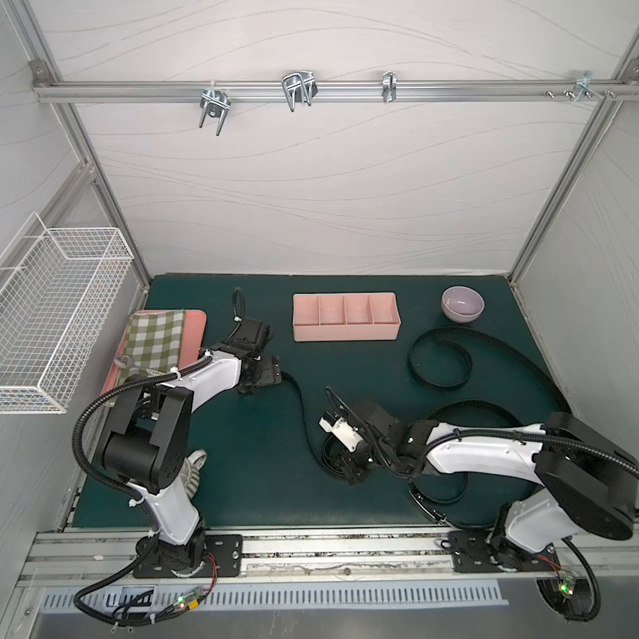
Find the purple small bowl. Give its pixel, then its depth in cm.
(464, 303), 113.5 cm
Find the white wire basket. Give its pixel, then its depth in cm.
(27, 334), 70.1 cm
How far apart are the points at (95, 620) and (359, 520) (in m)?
0.499
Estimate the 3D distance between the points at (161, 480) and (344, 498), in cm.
46.1
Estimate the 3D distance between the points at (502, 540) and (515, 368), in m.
0.494
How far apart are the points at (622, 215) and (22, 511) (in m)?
1.360
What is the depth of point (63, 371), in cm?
59.7
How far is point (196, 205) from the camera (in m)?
1.036
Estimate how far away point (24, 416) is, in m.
0.745
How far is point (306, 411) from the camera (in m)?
0.961
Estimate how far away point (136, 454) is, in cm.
48.1
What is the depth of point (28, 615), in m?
0.691
